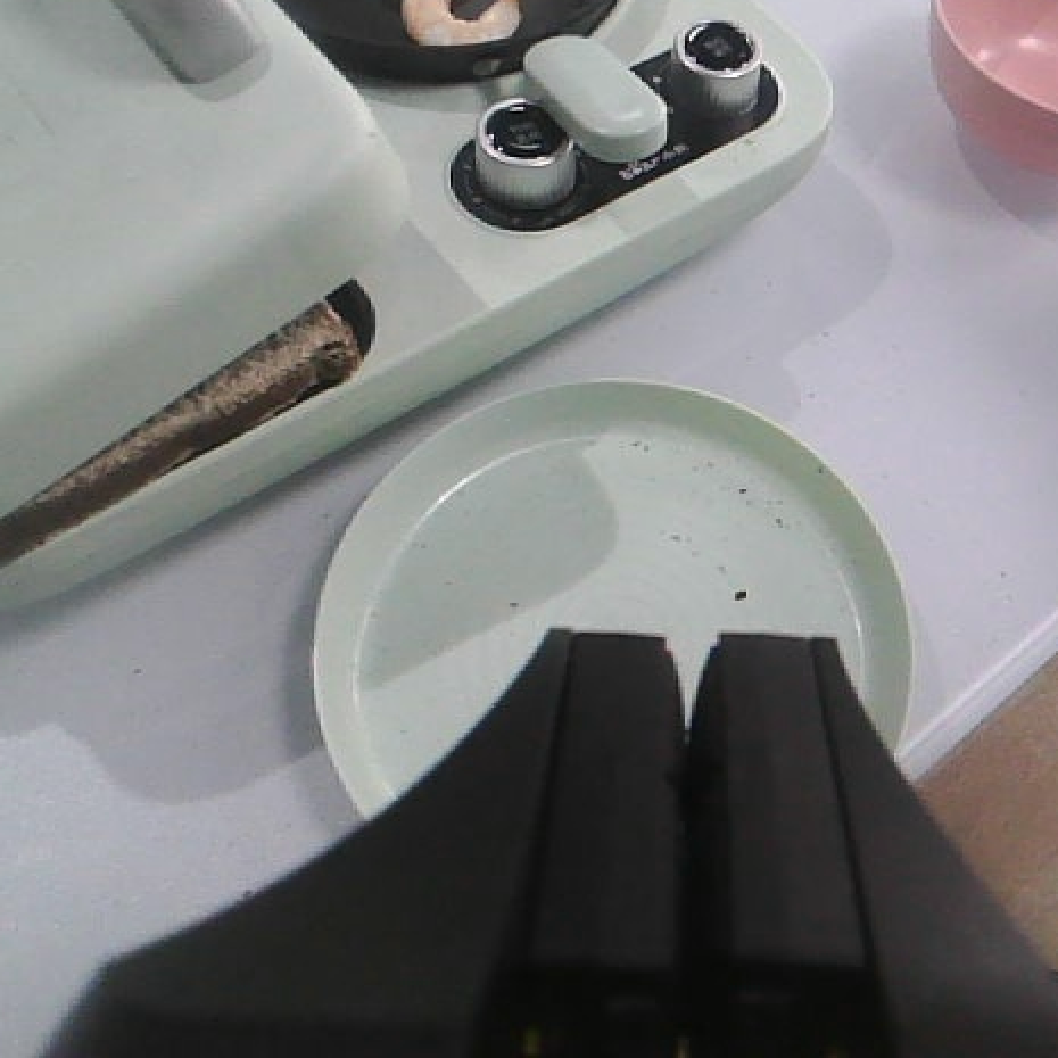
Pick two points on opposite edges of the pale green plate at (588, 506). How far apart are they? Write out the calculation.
Physical size ≈ 18.2 cm
Edges: (320, 618), (884, 547)
Size in pixels = √((884 − 320)² + (618 − 547)²) = 568 px
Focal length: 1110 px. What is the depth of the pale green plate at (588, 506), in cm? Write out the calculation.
Depth = focal length × physical size ÷ size in pixels = 1110 × 18.2 ÷ 568 = 35.6 cm
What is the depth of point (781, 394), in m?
0.43
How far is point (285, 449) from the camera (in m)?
0.34
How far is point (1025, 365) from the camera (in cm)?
44.8
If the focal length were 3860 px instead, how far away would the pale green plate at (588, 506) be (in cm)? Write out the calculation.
Depth = focal length × physical size ÷ size in pixels = 3860 × 18.2 ÷ 568 = 123.7 cm
